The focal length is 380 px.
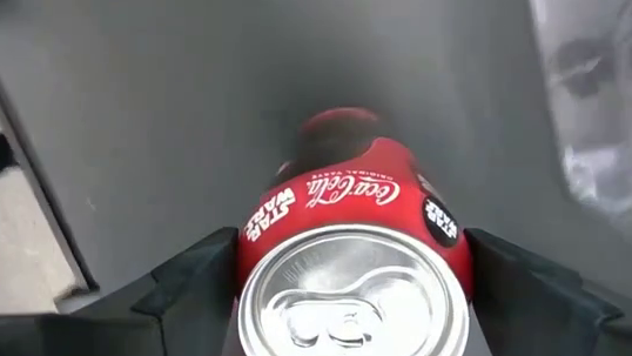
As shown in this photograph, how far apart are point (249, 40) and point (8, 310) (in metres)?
1.57

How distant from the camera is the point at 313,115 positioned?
0.685 ft

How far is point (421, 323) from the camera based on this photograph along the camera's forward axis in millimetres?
90

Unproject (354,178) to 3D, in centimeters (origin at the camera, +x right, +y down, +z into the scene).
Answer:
(0.9, 0.0, 9.5)

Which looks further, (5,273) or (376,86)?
(5,273)

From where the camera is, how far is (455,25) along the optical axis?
0.624 feet

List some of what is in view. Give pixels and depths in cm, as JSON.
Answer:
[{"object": "red soda can", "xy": [345, 214], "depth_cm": 8.8}]

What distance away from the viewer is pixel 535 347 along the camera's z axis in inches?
2.95

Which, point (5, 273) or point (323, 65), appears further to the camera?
point (5, 273)

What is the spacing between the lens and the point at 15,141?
230 millimetres

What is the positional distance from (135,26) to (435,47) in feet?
0.53

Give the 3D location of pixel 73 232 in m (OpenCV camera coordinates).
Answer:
(-0.155, 0.035, 0.243)

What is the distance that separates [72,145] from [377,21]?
0.19 m

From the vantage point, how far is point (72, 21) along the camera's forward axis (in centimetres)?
20.8

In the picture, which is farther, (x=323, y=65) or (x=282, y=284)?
(x=323, y=65)

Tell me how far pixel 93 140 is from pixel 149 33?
0.07m

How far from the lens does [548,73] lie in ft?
0.63

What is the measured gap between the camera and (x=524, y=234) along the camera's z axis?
21.5 centimetres
